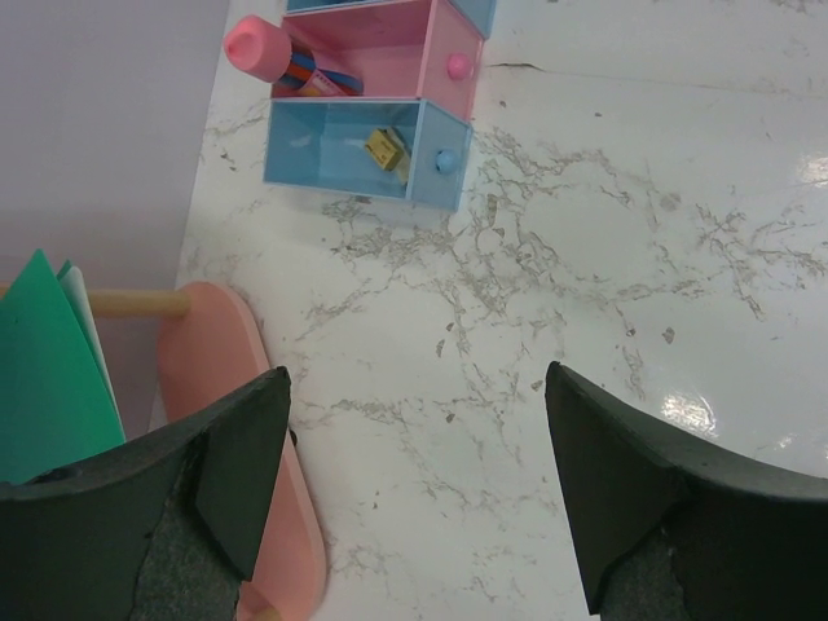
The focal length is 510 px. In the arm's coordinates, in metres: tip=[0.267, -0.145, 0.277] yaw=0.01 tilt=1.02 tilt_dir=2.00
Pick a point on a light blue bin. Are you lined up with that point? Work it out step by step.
Light blue bin: pixel (352, 148)
Where the gripper would land, going straight down: (619, 340)
Gap right in the picture ≈ -0.242 m
Gap up in the picture ≈ 0.181 m
Picture right, in the arm's axes = (cos(yaw), sin(yaw)) = (cos(0.01), sin(0.01)) = (1.000, 0.010)
Picture up, in the arm's axes = (-sin(yaw), cos(yaw)) = (-0.010, 1.000)
Move = gap right · picture right + gap up · picture up = -0.242 · (1.000, 0.010) + 0.181 · (-0.010, 1.000) = (-0.244, 0.179) m
Goal = tip + move = (0.267, -0.145) + (-0.244, 0.179) = (0.023, 0.034) m
Distance to move = √((-0.244)² + 0.179²) = 0.303 m
Lined up (within 0.02 m)? 0.303 ≥ 0.02, so no
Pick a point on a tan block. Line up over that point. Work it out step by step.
Tan block: pixel (384, 148)
Where the gripper would land, going straight down: (619, 340)
Gap right in the picture ≈ -0.185 m
Gap up in the picture ≈ 0.165 m
Picture right, in the arm's axes = (cos(yaw), sin(yaw)) = (cos(0.01), sin(0.01)) = (1.000, 0.010)
Picture up, in the arm's axes = (-sin(yaw), cos(yaw)) = (-0.010, 1.000)
Move = gap right · picture right + gap up · picture up = -0.185 · (1.000, 0.010) + 0.165 · (-0.010, 1.000) = (-0.187, 0.163) m
Goal = tip + move = (0.267, -0.145) + (-0.187, 0.163) = (0.080, 0.018) m
Distance to move = √((-0.187)² + 0.163²) = 0.248 m
Lined up to begin with (within 0.02 m)? 0.248 ≥ 0.02, so no
